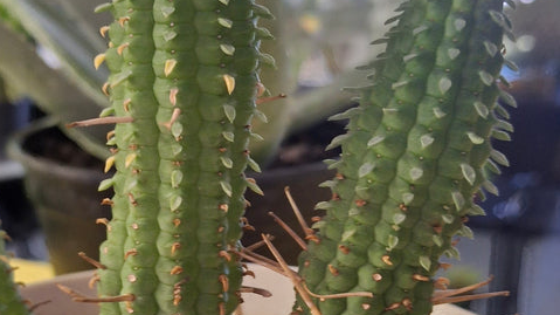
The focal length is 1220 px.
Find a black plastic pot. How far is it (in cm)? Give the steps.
Location: (62, 193)
Endpoints: (39, 121), (87, 267)
Span in the image = √((87 - 39)² + (267 - 121)²) = 154 px
True span ≈ 4.9 cm
Distance = focal length × true span / span in the image = 1220 × 4.9 / 154 = 38.8 cm
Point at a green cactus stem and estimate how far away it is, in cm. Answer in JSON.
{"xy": [173, 144], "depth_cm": 21.0}
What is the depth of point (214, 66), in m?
0.21
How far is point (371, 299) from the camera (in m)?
0.22
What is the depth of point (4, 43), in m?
0.38
